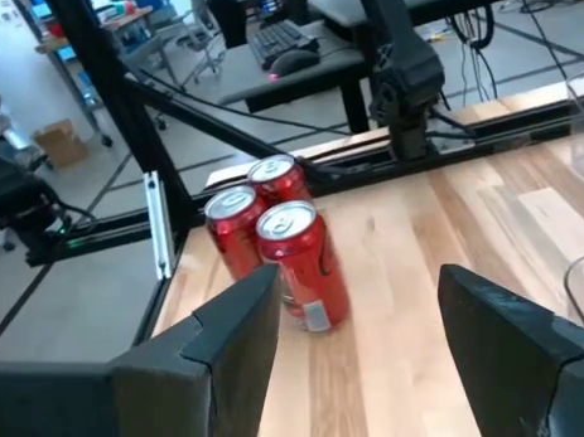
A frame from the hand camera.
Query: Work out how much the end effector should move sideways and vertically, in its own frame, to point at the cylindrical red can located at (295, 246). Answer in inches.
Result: You'd move 1.2 in to the left and 3.6 in down.
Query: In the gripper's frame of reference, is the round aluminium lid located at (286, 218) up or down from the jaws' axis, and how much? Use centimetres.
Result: The up/down move of the end effector in its own frame that lines it up with the round aluminium lid located at (286, 218) is 7.6 cm down.
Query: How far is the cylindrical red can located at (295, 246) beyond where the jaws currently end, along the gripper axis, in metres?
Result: 0.218 m.
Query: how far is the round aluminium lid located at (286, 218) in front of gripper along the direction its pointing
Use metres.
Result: 0.244 m.
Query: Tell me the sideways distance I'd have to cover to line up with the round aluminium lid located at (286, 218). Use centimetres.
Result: Just about 4.0 cm to the left.
